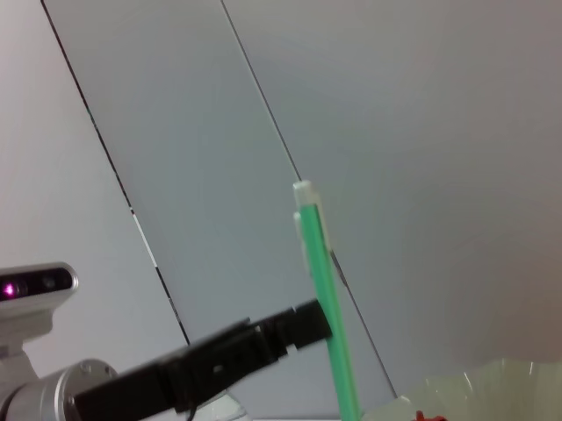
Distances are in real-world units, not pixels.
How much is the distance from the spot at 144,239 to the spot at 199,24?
Around 404 mm, point to point.
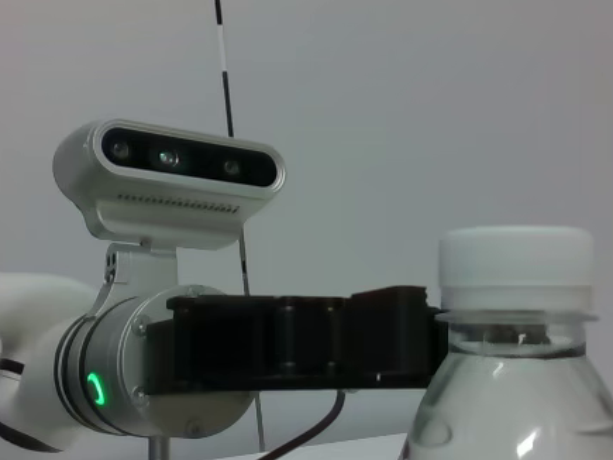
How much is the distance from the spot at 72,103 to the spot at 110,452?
Around 295 mm, point to point.
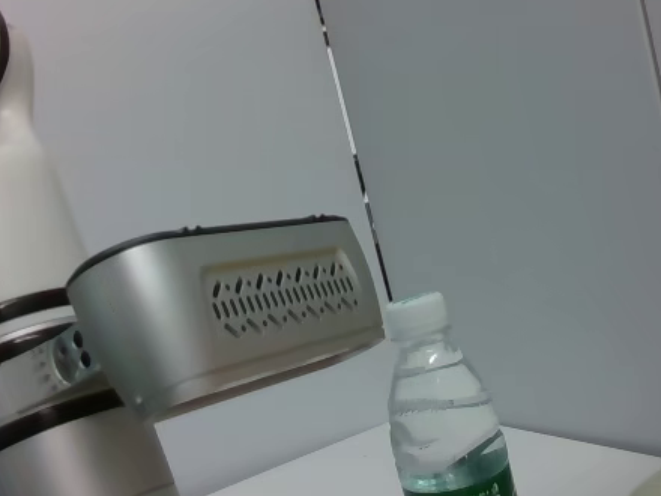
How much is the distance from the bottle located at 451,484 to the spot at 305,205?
Around 490 mm, point to point.
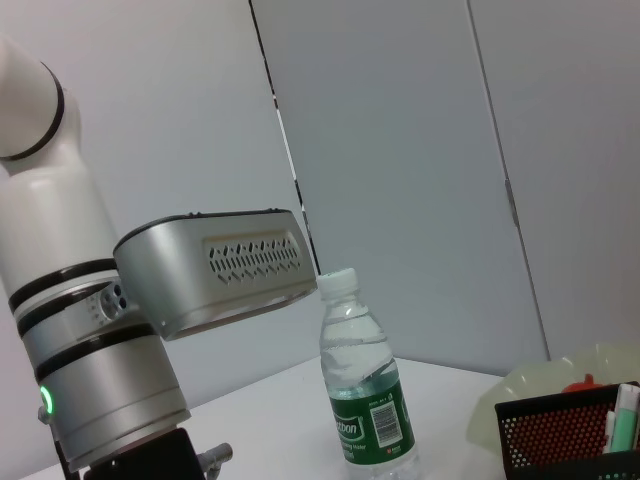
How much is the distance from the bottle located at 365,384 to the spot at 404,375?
Around 298 mm, point to point.
